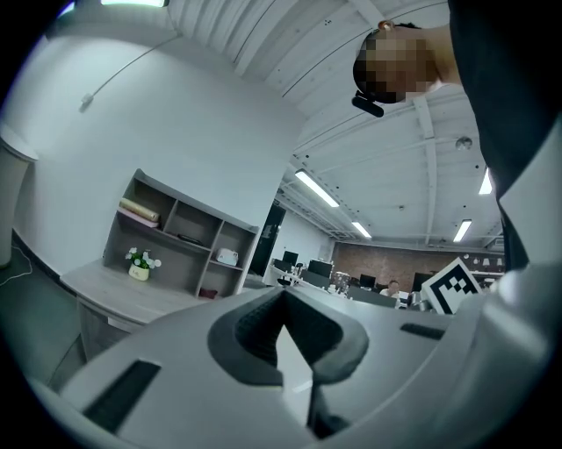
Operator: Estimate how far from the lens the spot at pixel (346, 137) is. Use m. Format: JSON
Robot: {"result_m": 1.560}
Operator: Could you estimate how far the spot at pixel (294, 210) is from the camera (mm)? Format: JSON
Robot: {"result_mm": 4604}
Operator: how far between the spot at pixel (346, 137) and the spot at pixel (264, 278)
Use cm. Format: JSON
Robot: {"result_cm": 442.9}
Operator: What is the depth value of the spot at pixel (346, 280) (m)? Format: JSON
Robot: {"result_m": 2.653}
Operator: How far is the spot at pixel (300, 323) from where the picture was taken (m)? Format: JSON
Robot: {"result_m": 0.084}
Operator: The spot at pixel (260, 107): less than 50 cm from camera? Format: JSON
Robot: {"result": false}
